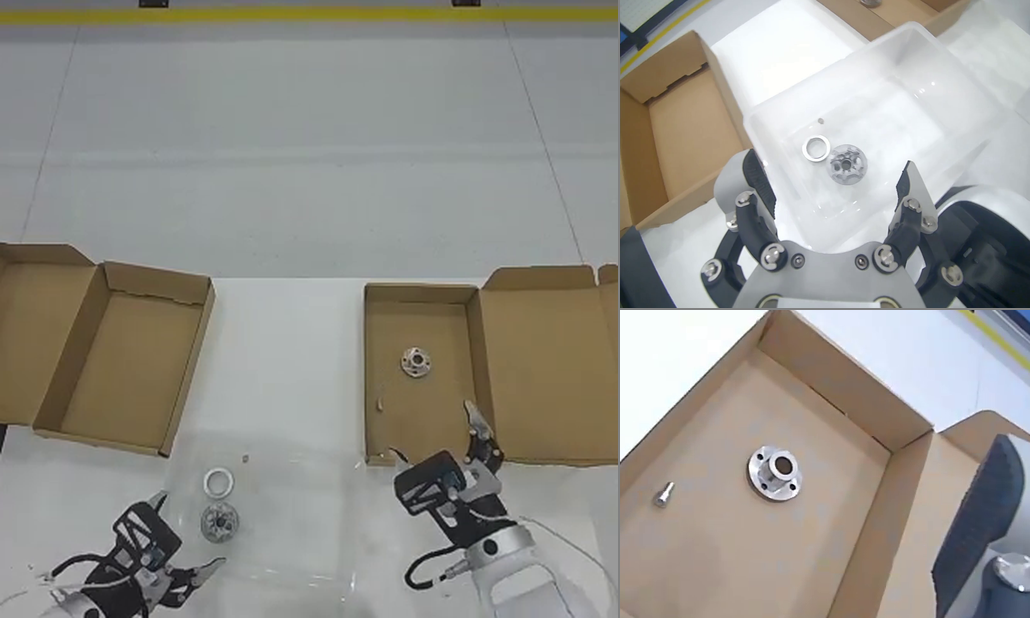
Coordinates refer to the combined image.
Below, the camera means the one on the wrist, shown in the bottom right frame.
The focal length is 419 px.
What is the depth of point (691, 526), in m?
0.330
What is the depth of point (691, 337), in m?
0.407
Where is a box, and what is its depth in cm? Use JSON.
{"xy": [811, 587], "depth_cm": 34.5}
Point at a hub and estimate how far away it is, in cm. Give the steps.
Position in the image: (771, 468)
Edge pixels: (774, 448), (774, 502)
Size in pixels = 502 - 448 = 54 px
Actual size ≈ 4.7 cm
Depth = focal length · actual size / size in pixels = 419 · 4.7 / 54 = 36.5 cm
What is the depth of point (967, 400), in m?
1.506
